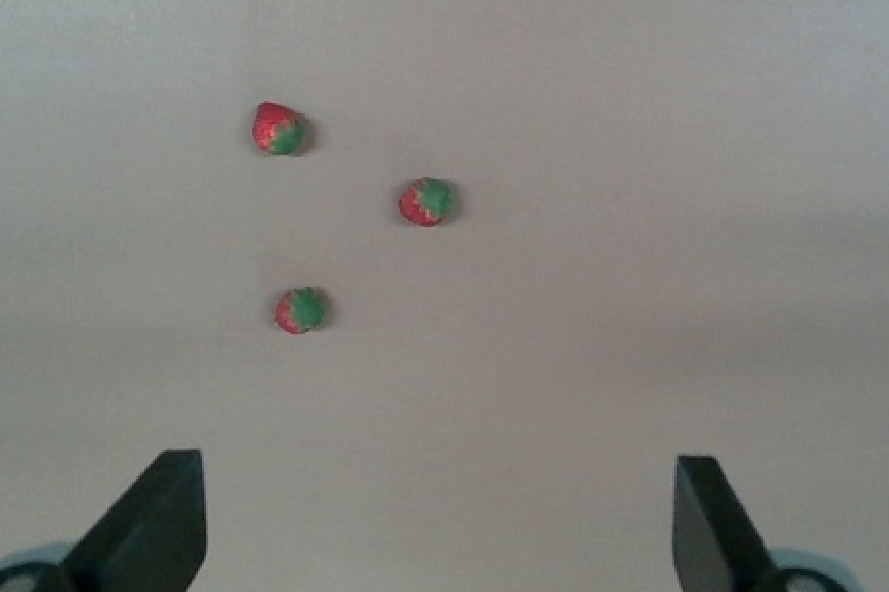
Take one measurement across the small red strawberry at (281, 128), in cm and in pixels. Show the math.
Actual size ~ 3.3 cm
Edge pixels: (252, 128), (304, 128)
Size in the image = 304 - 252 = 52 px
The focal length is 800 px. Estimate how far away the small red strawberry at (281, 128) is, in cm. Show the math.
Depth = focal length * actual size / size in the image = 800 * 3.3 / 52 = 50.8 cm
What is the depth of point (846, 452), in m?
0.581
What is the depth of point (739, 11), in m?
0.536
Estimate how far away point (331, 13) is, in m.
0.531
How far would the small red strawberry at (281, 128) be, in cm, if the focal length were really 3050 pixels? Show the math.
Depth = focal length * actual size / size in the image = 3050 * 3.3 / 52 = 193.6 cm
